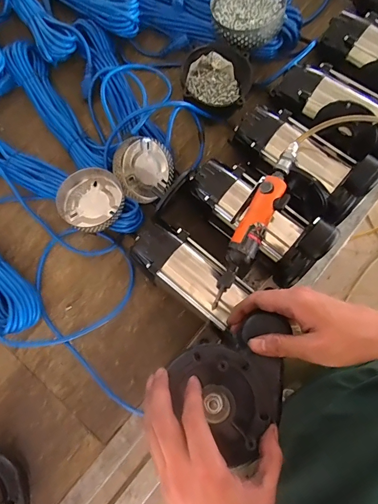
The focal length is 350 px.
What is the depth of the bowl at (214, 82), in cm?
64.6
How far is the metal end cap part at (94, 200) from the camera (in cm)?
57.7
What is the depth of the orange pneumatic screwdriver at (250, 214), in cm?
52.3
